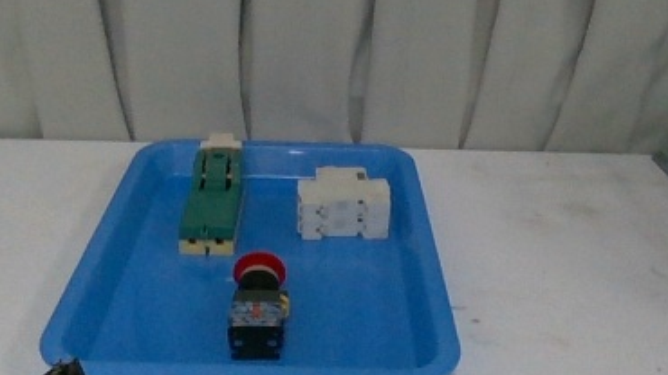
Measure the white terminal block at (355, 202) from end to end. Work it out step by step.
True size ≈ 7.6 cm
Opposite edges: (298, 202), (390, 202)
Size in pixels = 390 - 298 = 92 px
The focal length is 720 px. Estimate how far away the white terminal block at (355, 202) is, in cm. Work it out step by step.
Distance from the camera = focal length × true size / size in pixels = 720 × 7.6 / 92 = 59.5 cm
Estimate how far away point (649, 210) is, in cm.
67.2
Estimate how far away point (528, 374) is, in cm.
48.4
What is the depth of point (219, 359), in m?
0.484
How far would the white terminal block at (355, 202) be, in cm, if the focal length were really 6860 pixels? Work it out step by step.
Distance from the camera = focal length × true size / size in pixels = 6860 × 7.6 / 92 = 566.7 cm
